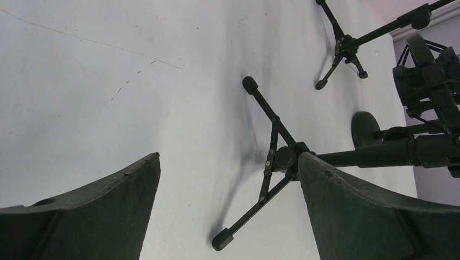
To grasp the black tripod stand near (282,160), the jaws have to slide right.
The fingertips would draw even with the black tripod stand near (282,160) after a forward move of 51 mm.
